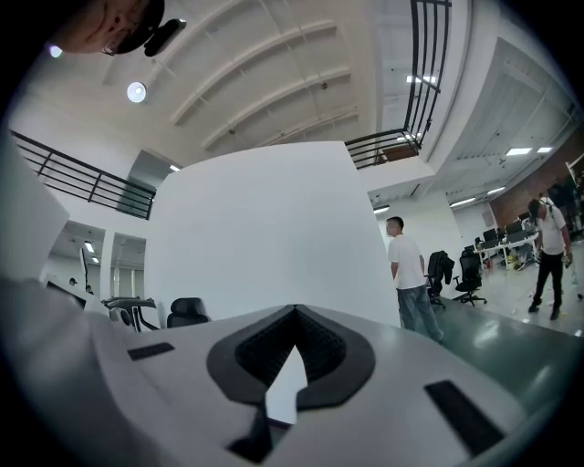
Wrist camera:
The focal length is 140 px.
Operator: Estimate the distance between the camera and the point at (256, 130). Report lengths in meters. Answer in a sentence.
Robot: The depth is 4.06 m.
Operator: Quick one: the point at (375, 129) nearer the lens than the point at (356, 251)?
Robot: Nope.
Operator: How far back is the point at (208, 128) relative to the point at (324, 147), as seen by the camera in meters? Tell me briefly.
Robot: Looks like 2.69 m.
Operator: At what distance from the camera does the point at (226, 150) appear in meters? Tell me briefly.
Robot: Somewhere near 4.54 m.
